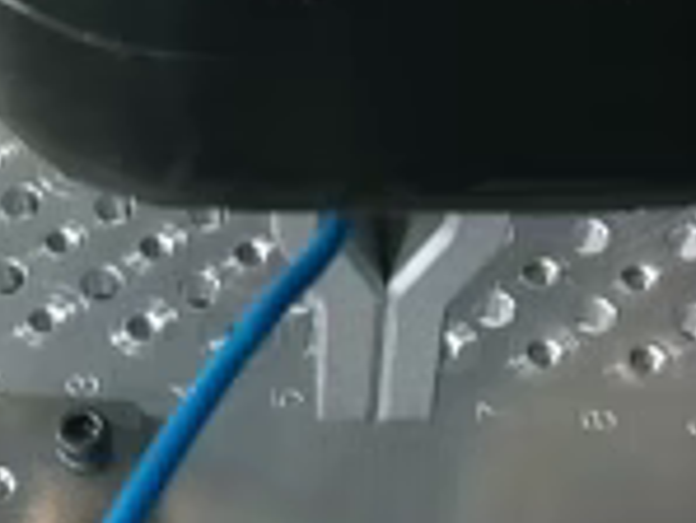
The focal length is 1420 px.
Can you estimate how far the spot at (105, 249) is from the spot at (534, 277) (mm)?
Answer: 90 millimetres.
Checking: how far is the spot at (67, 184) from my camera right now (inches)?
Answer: 12 inches.
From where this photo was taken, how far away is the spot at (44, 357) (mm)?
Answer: 279 millimetres.
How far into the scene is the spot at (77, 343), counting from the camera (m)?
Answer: 0.28 metres.
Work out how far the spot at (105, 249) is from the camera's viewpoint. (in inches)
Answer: 12 inches.
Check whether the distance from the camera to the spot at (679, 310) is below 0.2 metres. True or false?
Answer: False.
